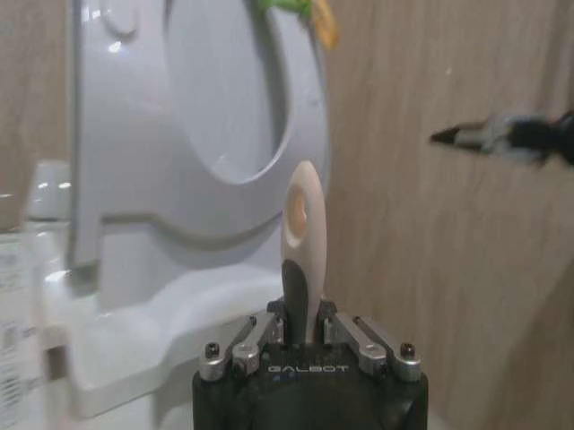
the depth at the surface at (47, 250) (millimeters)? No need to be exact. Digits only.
358
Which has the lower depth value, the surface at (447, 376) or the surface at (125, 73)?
surface at (125, 73)
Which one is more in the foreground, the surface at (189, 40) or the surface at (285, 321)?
surface at (285, 321)
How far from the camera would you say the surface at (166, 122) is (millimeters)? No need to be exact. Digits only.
332
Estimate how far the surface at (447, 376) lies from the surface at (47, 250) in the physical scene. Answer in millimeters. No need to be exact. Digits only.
787
